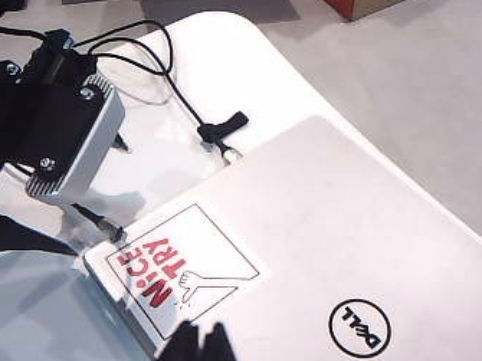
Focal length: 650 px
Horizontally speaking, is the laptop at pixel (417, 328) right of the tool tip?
yes
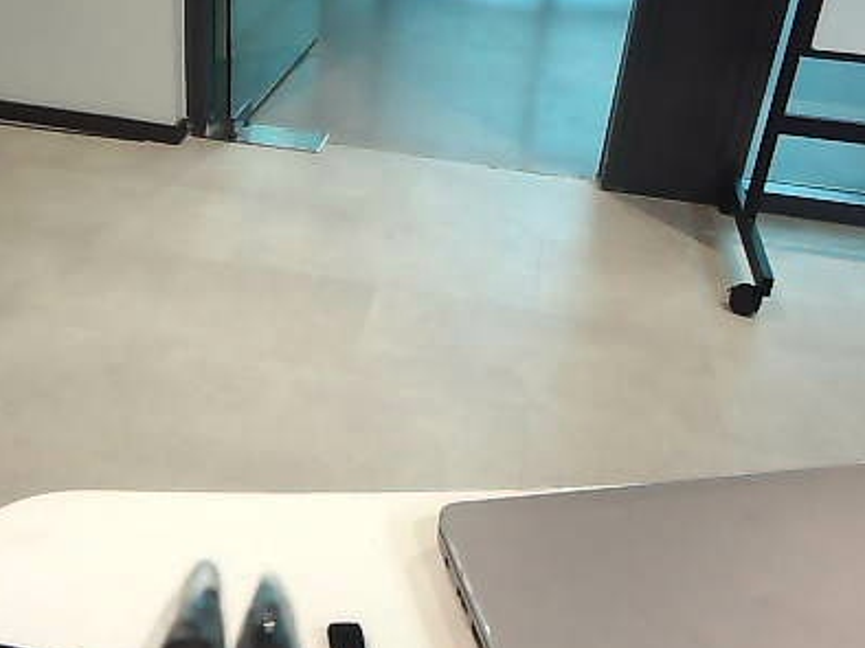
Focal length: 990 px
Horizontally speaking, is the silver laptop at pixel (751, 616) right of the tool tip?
yes
